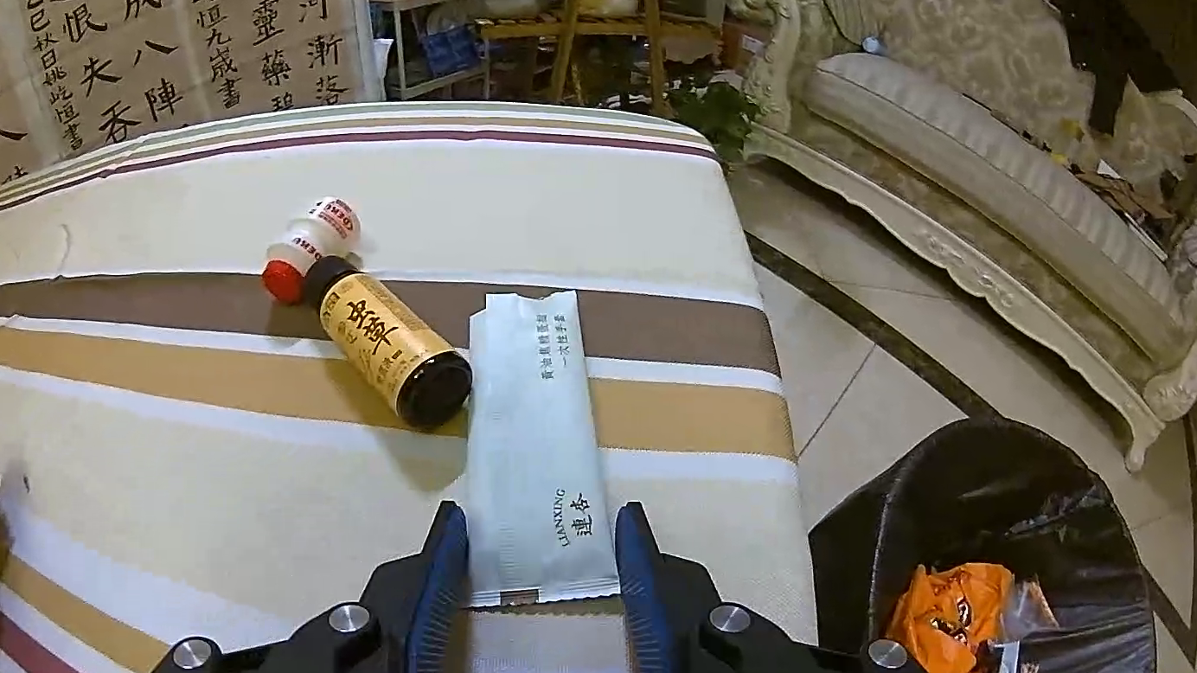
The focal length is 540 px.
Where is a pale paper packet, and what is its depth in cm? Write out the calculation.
Position in the image: (534, 483)
Endpoints: (468, 451), (597, 446)
Span in the image = sqrt((597 - 468)^2 + (451 - 446)^2) = 129 px
Physical span: about 3.3 cm
Distance = focal length * physical span / span in the image = 540 * 3.3 / 129 = 13.8 cm
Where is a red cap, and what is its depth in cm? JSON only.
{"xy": [284, 279], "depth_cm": 16.6}
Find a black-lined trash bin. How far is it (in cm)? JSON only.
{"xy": [990, 490], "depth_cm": 25.6}
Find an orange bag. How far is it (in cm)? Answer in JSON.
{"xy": [947, 615], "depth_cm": 16.9}
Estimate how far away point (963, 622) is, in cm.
16.4
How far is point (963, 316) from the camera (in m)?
1.108
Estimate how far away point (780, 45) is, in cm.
111.9
